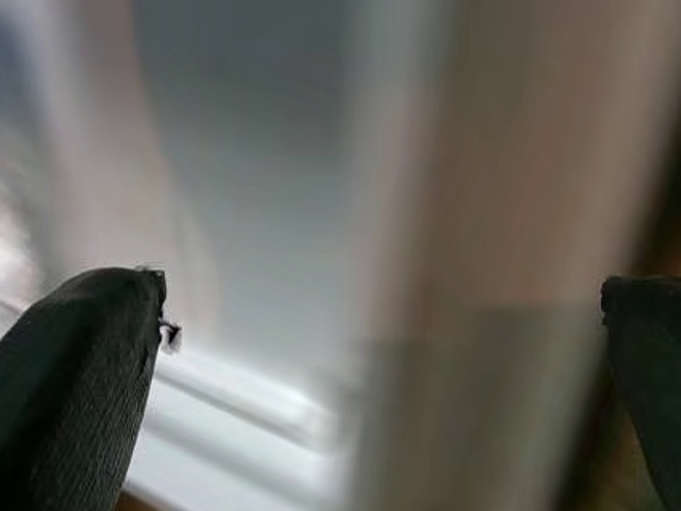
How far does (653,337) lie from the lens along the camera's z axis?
0.088m

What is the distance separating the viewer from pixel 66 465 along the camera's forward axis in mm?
68

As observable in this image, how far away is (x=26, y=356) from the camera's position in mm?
69

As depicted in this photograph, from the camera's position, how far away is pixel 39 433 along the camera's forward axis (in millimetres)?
63

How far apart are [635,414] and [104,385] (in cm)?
7.3

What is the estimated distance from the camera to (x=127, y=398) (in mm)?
86

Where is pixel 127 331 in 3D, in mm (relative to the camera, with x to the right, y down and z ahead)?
(-28, 10, 86)

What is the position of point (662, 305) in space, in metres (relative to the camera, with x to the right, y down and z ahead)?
(0.043, 0.007, 0.088)

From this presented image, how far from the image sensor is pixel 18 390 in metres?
0.064

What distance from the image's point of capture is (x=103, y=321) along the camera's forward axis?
7.9 cm

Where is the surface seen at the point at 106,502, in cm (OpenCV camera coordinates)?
(-2.8, 3.0, 8.0)

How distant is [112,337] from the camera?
8.1 cm

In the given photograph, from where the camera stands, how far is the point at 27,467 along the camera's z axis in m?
0.061
